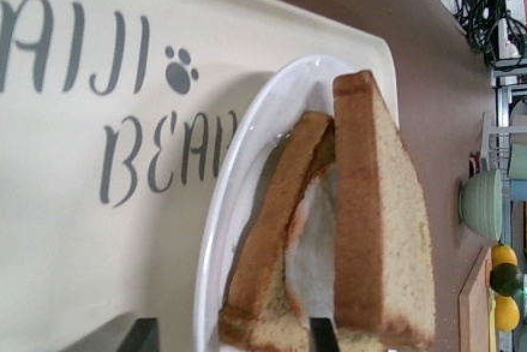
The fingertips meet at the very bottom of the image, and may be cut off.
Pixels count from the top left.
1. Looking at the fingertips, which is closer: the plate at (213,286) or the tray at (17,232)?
the plate
